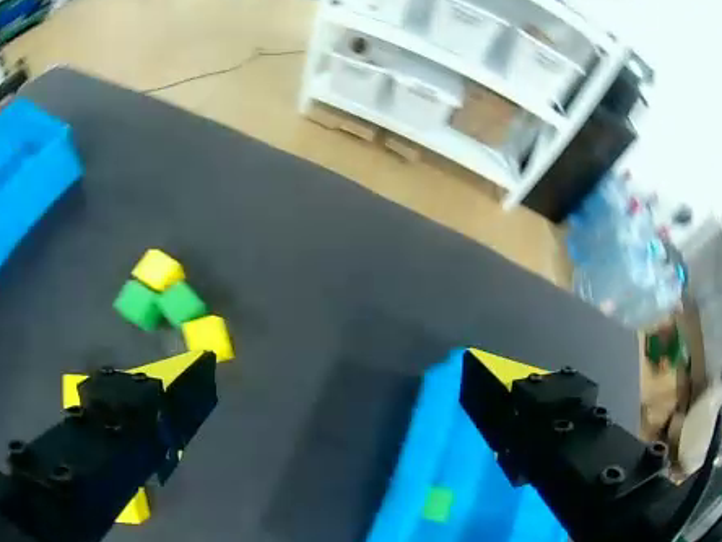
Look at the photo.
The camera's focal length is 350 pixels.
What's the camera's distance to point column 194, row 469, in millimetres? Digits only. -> 221
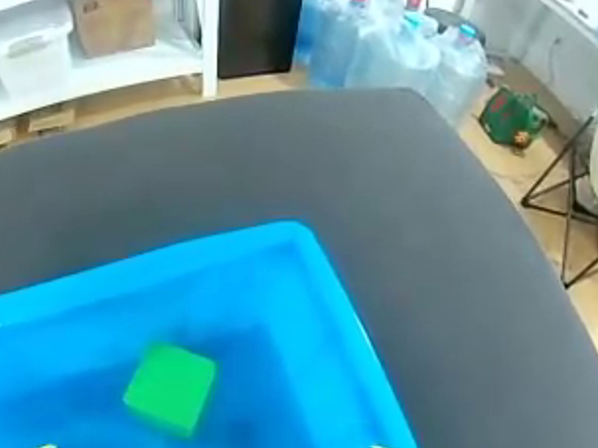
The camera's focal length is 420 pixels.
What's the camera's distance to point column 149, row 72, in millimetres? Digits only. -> 1304
